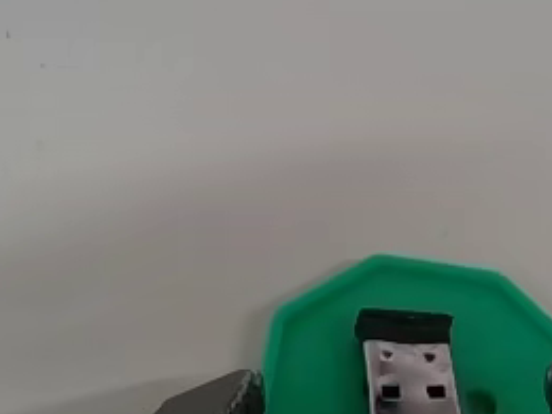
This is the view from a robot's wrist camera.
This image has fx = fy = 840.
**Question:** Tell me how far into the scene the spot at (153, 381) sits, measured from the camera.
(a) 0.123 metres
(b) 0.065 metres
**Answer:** a

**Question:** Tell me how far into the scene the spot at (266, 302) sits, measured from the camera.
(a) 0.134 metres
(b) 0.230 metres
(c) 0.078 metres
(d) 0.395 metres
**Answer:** a

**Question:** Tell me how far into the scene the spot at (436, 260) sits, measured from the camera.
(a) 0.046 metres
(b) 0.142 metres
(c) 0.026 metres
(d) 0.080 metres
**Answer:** b

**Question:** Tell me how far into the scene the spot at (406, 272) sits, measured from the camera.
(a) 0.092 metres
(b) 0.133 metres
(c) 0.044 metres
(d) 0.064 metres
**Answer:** b

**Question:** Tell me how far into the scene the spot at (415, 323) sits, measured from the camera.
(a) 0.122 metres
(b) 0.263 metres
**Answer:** a

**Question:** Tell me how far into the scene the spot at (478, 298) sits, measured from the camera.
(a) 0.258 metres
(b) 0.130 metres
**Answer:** b

